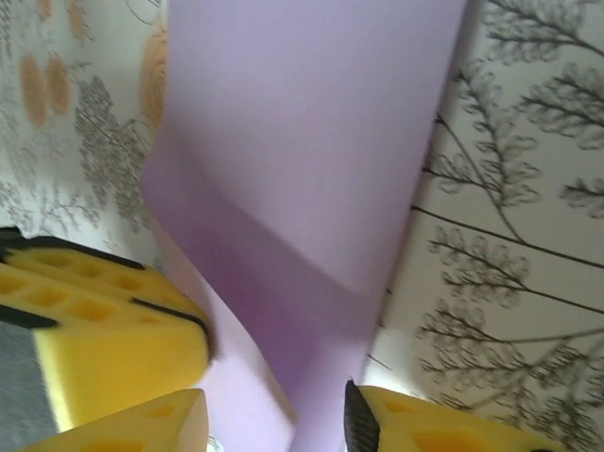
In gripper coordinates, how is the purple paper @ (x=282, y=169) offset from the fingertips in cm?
0.1 cm right; 4.2 cm up; 4.1 cm forward
